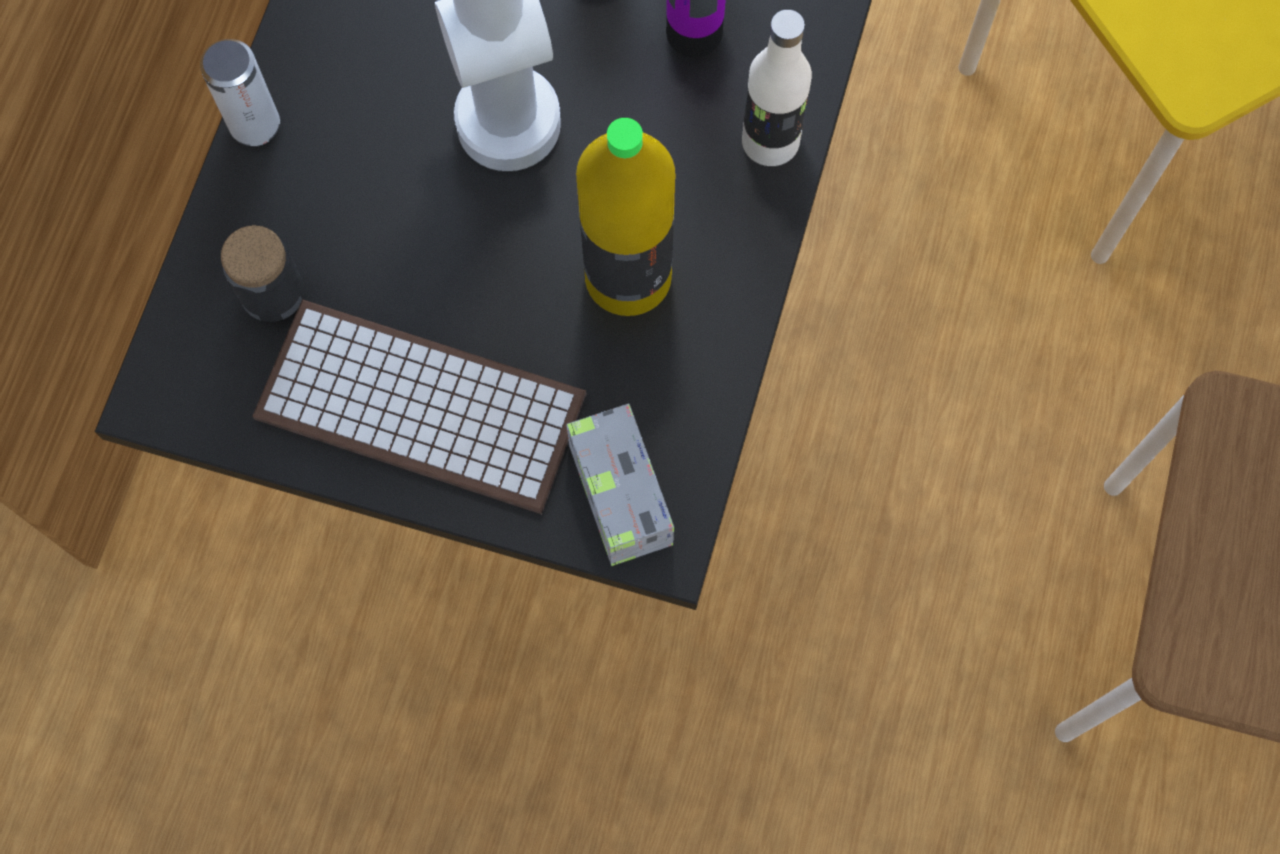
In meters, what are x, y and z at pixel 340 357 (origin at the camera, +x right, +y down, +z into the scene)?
(-0.296, -0.069, 1.748)

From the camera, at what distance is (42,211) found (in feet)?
6.975

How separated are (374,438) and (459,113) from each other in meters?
0.350

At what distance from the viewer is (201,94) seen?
251.3cm

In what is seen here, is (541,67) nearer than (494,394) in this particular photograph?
No

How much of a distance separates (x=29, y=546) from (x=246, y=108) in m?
1.131

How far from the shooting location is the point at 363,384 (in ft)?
5.706

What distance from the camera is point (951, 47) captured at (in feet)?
9.442

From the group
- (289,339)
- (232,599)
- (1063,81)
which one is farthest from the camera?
(1063,81)

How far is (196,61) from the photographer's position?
8.081ft

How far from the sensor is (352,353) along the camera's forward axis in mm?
1746

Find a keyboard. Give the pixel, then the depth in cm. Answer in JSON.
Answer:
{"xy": [420, 406], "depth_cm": 172.9}

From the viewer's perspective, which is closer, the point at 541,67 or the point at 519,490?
the point at 519,490

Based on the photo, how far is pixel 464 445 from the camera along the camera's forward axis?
5.632 ft

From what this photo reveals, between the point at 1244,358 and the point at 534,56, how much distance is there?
4.926 ft

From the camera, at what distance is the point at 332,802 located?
8.253ft

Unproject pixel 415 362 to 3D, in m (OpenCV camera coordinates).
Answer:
(-0.222, -0.064, 1.746)

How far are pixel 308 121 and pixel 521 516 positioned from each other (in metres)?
0.484
